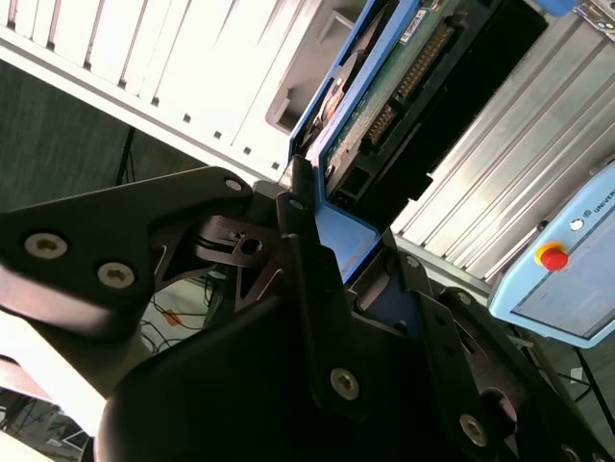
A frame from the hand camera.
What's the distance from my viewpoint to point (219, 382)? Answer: about 6.2 cm
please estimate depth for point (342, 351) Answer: about 7.3 cm
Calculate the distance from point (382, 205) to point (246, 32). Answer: about 34.7 cm
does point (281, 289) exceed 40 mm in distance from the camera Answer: yes
